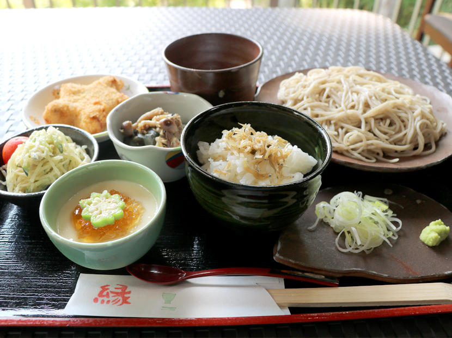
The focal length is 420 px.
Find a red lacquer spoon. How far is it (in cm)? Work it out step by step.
Pixel: (182, 275)
Endpoints: (126, 268), (337, 279)
Size in the image = √((337 - 126)² + (279 - 268)²) = 211 px
Physical size ≈ 17.1 cm
Depth = focal length · physical size / size in the image = 420 · 17.1 / 211 = 34.0 cm
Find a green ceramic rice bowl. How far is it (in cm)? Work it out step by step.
Pixel: (255, 197)
Endpoints: (186, 161), (322, 170)
Size in the image = √((322 - 186)² + (170 - 161)²) = 136 px
Physical size ≈ 11.3 cm
Depth = focal length · physical size / size in the image = 420 · 11.3 / 136 = 34.9 cm
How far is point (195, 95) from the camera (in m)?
0.465
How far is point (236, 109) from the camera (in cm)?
40.4
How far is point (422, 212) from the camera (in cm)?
39.7
